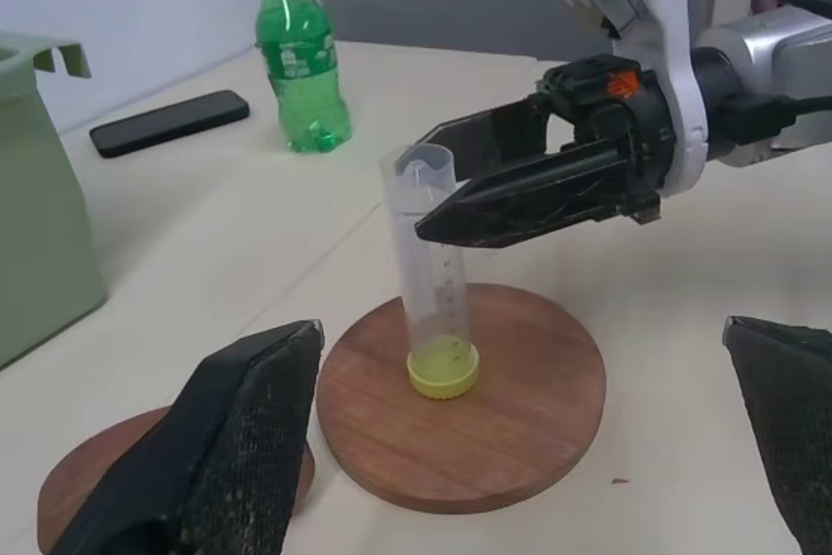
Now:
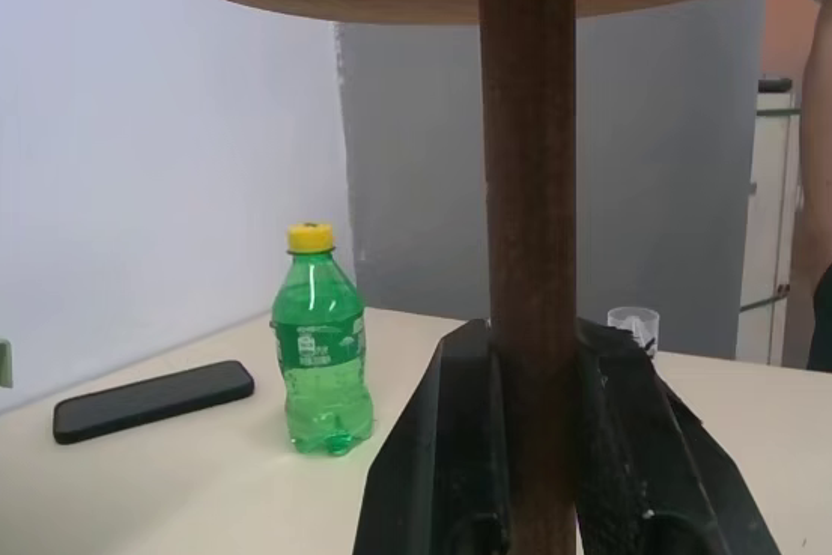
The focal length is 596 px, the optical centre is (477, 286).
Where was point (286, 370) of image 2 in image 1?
[275, 82]
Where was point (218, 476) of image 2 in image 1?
[237, 170]
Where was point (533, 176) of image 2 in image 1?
moved
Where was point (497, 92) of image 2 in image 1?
moved
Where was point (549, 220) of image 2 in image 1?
moved
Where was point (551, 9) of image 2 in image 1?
moved
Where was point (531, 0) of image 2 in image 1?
moved
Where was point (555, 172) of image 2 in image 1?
moved
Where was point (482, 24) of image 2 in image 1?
moved
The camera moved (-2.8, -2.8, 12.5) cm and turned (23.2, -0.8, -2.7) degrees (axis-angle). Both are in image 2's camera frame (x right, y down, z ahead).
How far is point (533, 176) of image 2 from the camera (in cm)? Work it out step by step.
Same point in image 1: it moved, so can't triangulate
Depth ~ 7.9 cm
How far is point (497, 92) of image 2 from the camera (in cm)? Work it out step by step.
Same point in image 1: it moved, so can't triangulate
Depth ~ 8.0 cm
